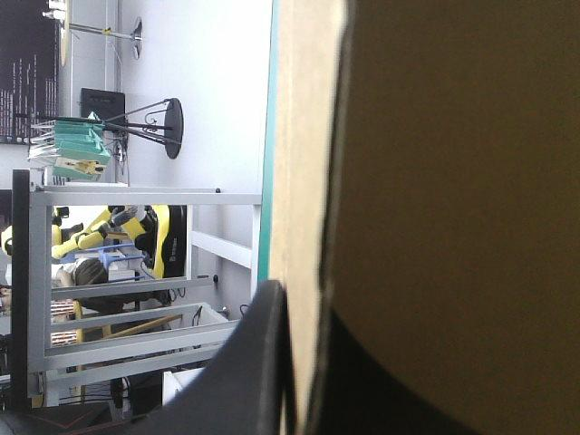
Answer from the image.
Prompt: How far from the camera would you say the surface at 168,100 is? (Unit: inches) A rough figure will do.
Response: It's 145 inches away.

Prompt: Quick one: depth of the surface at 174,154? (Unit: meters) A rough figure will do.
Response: 3.53 meters from the camera.

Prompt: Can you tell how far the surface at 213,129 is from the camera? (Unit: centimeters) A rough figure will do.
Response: Looks like 294 centimeters.

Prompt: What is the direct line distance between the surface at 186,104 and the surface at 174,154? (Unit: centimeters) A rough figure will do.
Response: Close to 41 centimeters.

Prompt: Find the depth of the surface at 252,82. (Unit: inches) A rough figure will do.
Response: The camera is 98 inches from the surface at 252,82.

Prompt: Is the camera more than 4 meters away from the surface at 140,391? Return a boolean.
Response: False

